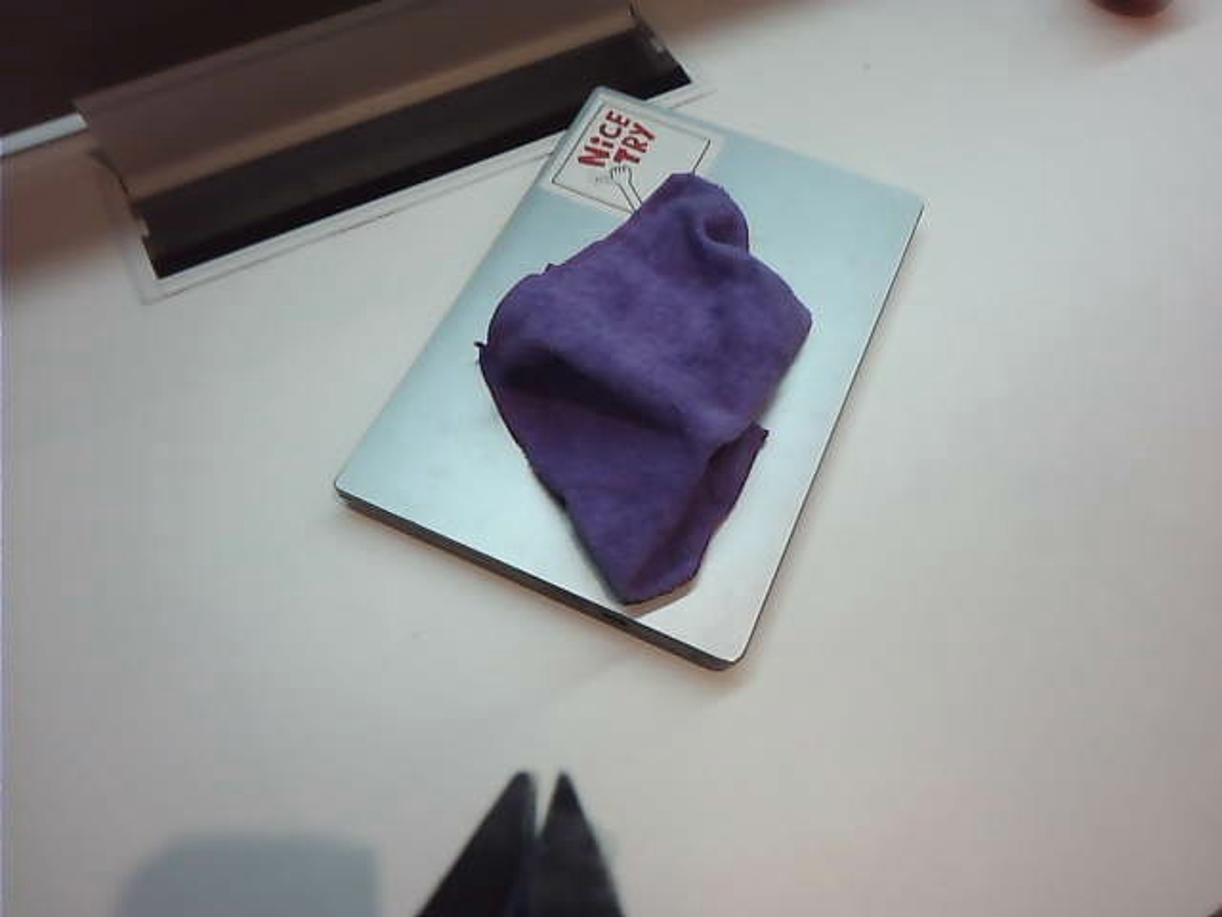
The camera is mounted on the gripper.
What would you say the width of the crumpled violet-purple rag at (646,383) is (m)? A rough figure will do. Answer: 0.17
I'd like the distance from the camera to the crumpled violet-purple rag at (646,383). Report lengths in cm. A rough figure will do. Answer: 41
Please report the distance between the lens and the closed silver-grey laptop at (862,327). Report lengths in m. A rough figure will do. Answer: 0.50
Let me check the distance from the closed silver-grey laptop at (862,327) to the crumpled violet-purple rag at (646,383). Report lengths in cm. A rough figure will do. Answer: 16
